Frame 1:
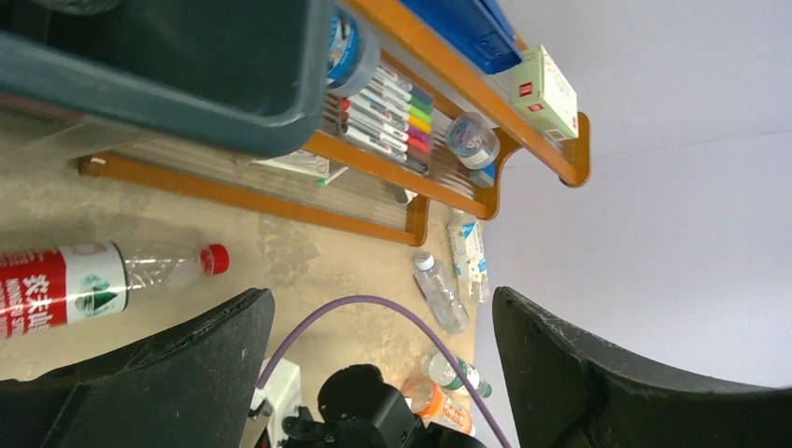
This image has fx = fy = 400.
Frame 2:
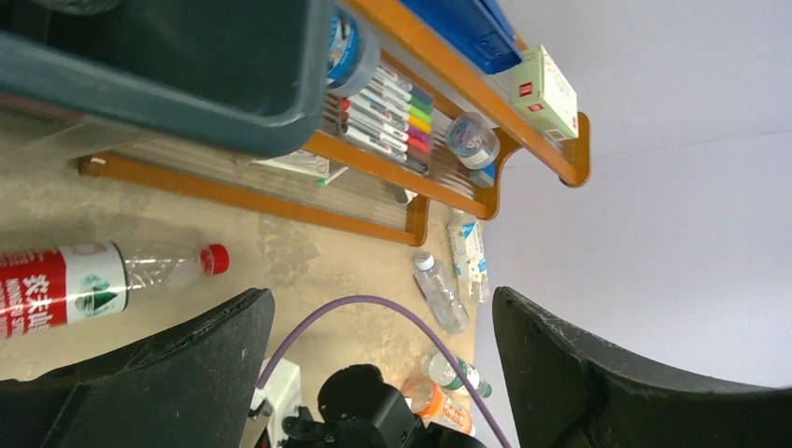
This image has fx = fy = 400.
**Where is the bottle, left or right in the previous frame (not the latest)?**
left

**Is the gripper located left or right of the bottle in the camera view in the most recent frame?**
right

